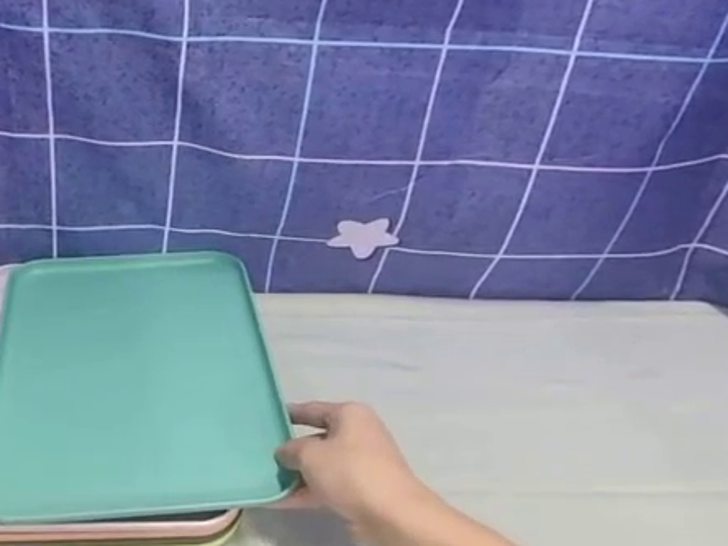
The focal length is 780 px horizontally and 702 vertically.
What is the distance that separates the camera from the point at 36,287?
664 mm

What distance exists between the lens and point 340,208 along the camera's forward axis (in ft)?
2.321

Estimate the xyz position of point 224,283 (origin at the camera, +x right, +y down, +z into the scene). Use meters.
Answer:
(-0.128, 0.011, 0.712)

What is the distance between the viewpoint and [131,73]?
57.3cm

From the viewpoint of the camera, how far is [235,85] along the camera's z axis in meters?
0.598

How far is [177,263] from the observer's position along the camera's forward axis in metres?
0.728

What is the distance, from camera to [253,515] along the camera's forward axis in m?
0.555

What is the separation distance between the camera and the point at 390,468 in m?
0.493

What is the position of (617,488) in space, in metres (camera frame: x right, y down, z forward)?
(0.174, 0.168, 0.633)

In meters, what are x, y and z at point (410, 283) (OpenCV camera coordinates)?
(0.043, 0.010, 0.816)

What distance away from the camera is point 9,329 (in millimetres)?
612

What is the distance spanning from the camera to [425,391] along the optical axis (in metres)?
0.696
